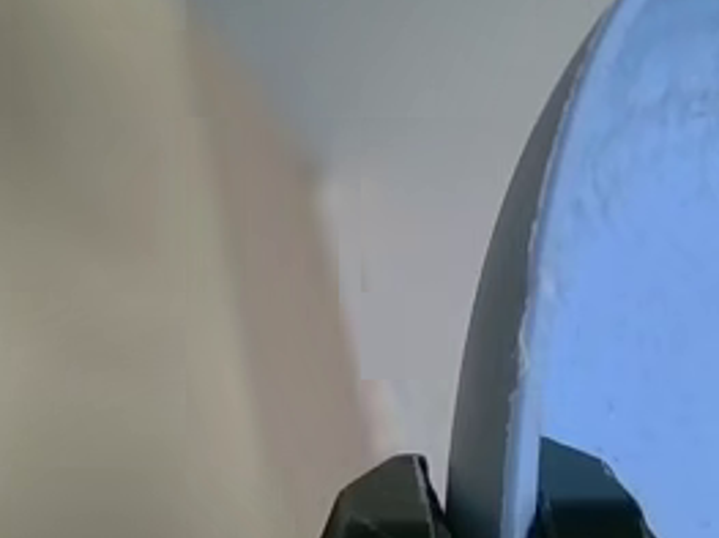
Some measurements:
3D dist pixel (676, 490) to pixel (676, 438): 0.7 cm.
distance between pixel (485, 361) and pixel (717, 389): 6.6 cm.
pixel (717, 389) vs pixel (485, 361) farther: Pixel (717, 389).
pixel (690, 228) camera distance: 14.3 cm.
